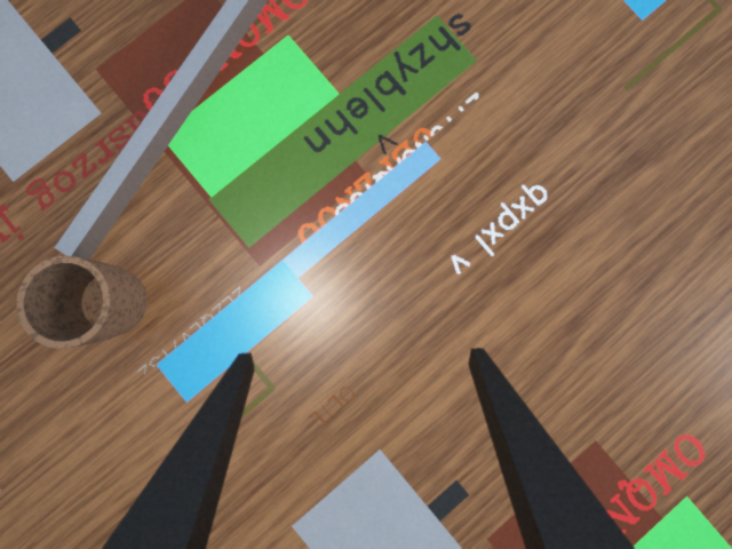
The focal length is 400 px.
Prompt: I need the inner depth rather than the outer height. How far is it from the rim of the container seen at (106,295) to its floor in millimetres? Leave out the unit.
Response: 38

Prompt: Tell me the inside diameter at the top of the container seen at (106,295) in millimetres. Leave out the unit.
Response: 39

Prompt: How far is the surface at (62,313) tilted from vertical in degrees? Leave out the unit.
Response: 4

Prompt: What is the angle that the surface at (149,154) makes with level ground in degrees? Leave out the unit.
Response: 89

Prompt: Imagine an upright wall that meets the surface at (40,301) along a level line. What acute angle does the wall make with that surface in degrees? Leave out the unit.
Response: 1

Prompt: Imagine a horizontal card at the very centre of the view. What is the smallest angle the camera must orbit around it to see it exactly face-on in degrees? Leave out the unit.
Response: 4

